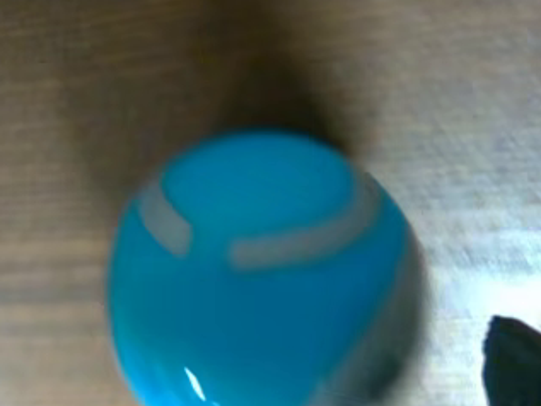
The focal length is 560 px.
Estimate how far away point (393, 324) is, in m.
0.084
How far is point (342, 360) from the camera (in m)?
0.081
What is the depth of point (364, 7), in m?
0.121
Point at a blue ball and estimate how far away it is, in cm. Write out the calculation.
Pixel: (265, 237)
Edges: (112, 264), (379, 325)
Apparent size = √((379 - 112)² + (325 - 264)²) = 274 px
Real size ≈ 4.5 cm
Distance = focal length · real size / apparent size = 560 · 4.5 / 274 = 9.2 cm
